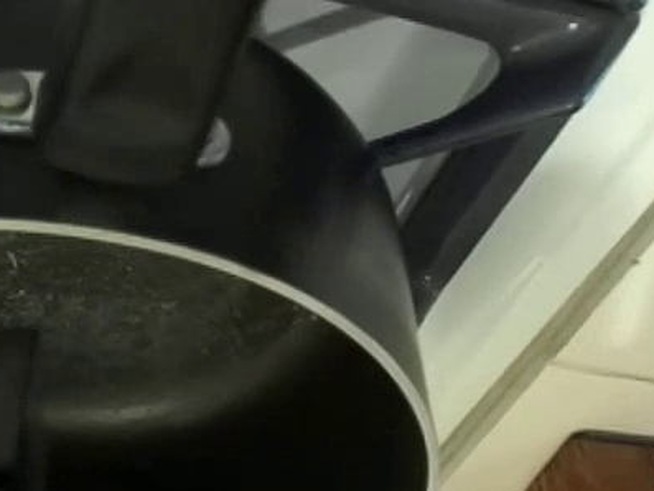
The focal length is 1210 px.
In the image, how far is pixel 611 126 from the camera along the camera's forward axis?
0.354 meters

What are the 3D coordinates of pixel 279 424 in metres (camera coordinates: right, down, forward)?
(-0.013, 0.048, 0.327)

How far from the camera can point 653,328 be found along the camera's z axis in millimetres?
421

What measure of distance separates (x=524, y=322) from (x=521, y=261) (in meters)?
0.032

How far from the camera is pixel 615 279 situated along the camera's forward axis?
399 mm

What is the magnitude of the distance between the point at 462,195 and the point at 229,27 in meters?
0.224

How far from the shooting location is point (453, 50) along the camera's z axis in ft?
1.150

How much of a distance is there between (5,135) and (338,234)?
69 millimetres

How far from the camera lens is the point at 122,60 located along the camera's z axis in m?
0.154

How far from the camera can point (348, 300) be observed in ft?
0.742

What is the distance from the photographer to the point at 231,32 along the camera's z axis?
14.6 cm

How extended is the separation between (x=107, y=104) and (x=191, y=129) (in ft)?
0.040

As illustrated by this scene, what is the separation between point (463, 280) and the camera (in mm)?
397

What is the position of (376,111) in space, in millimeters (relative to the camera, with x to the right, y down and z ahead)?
(14, -40, 368)

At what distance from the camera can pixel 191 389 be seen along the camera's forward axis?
33.5 centimetres

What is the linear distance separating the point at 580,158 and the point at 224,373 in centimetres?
12.1

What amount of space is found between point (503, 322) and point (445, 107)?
0.085m

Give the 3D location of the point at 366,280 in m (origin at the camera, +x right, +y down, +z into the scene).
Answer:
(0.007, 0.007, 0.238)
